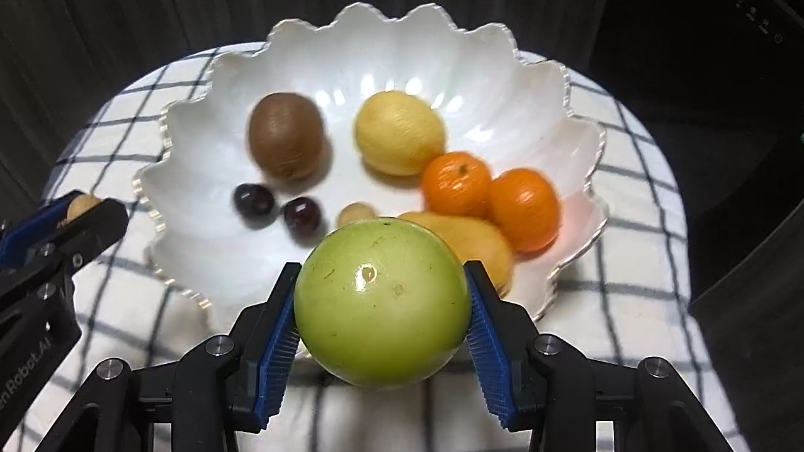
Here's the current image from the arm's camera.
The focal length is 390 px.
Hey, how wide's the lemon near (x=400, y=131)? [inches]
Somewhere near 2 inches.

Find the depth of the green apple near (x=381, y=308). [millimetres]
Looks like 82 millimetres.

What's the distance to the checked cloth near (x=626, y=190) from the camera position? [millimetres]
About 259 millimetres.

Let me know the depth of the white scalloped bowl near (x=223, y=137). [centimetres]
Estimated at 28 centimetres.

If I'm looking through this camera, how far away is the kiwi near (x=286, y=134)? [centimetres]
I'd estimate 24 centimetres.

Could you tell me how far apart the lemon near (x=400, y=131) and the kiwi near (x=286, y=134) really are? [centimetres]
That's roughly 7 centimetres.

